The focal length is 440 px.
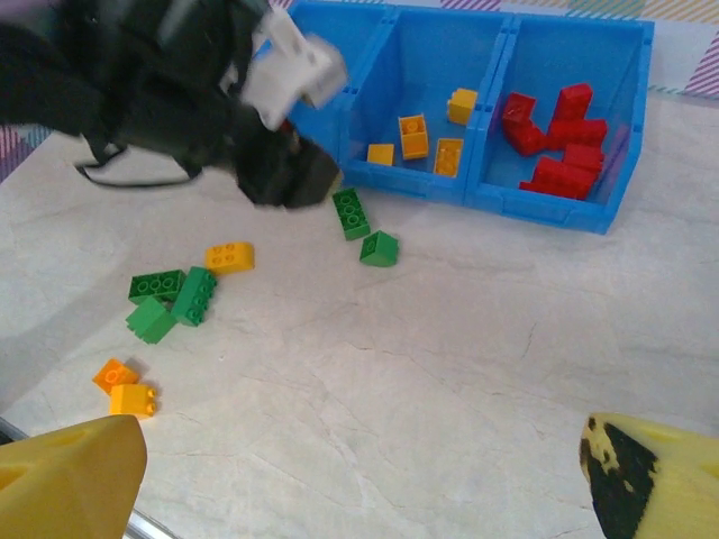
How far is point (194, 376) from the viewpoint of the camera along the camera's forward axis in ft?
1.586

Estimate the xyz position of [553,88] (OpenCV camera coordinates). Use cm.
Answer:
(26.0, -23.9, 57.2)

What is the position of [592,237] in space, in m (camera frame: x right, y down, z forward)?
(0.268, -0.038, 0.494)

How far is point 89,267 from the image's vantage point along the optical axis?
1.909ft

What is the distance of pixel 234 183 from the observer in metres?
0.617

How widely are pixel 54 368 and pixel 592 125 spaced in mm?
706

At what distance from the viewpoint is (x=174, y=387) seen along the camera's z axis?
48.0cm

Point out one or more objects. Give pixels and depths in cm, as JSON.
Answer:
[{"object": "yellow brick", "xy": [230, 256], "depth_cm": 53.2}]

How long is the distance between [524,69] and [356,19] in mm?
238

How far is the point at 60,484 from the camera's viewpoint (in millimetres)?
69

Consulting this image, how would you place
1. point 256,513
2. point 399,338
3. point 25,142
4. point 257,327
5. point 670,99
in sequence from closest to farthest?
point 256,513 < point 399,338 < point 257,327 < point 670,99 < point 25,142

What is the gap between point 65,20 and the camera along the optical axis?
23.5 centimetres

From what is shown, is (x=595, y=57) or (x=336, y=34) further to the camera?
(x=336, y=34)

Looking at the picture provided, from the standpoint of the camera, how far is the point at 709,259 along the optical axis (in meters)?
0.461

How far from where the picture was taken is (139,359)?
1.653 feet

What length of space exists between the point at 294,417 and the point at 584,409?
278mm

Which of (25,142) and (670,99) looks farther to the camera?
(25,142)

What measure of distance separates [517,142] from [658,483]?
550 millimetres
